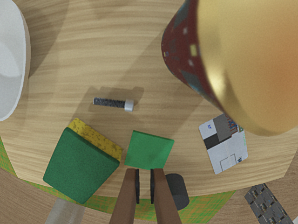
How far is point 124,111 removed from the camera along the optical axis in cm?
15.6

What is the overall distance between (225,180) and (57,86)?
0.834 feet

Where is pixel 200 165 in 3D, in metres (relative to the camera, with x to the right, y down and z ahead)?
(0.067, 0.068, 0.183)

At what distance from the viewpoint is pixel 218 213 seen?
50.66 inches

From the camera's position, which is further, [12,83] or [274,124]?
[12,83]

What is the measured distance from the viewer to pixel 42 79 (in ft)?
0.462

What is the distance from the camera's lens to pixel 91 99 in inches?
5.92

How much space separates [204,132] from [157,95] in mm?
69

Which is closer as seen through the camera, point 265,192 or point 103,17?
point 103,17

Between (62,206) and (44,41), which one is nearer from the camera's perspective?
(44,41)

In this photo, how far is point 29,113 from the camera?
0.504 ft

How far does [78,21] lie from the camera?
12.3cm

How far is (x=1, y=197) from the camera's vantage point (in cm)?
128.3

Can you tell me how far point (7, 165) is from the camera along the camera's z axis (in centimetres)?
18.9

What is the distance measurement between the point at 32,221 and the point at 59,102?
8.606ft

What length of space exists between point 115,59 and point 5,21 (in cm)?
15.3

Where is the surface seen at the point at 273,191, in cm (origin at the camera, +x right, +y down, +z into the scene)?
(152.0, 97.1, 126.6)
